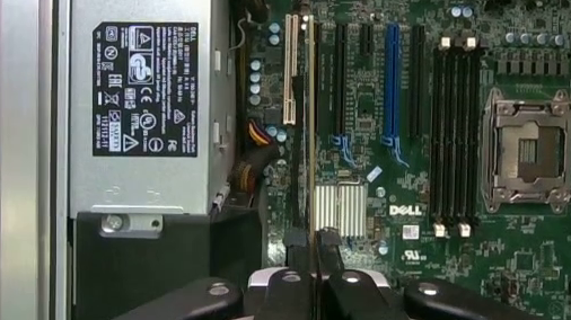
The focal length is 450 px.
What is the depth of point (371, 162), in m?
0.362
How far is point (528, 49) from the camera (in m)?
0.363
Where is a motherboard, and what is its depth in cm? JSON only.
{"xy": [447, 154], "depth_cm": 36.0}
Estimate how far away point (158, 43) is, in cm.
21.2
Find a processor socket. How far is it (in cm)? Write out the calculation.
Location: (525, 134)
Endpoints: (527, 101), (527, 203)
Apparent size = 203 - 101 = 102 px
True size ≈ 8.3 cm
Distance from the camera = focal length * true size / apparent size = 450 * 8.3 / 102 = 36.6 cm
